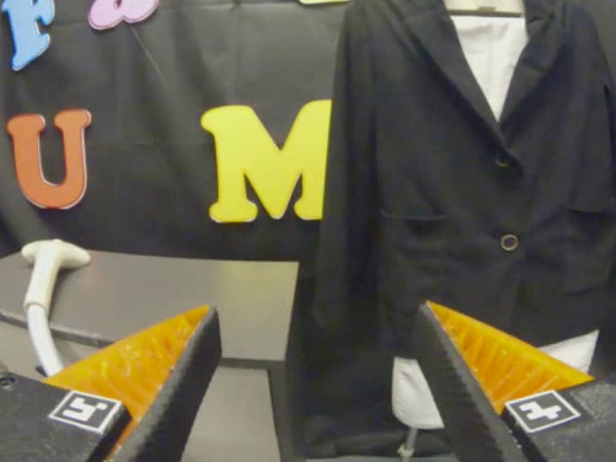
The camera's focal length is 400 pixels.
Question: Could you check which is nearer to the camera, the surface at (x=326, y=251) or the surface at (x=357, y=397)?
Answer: I'd say the surface at (x=326, y=251).

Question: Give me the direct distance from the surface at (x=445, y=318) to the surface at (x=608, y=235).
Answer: 48.3 centimeters

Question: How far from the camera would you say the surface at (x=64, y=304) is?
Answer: About 47.4 centimeters from the camera.

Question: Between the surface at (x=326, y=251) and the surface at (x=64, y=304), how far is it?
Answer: Close to 38.5 centimeters.

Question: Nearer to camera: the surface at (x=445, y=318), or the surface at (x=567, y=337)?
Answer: I'd say the surface at (x=445, y=318).

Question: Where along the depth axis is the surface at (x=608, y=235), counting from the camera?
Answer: It's roughly 44.7 centimeters from the lens.

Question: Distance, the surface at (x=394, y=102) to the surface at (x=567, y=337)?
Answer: About 47.0 centimeters, straight-line.

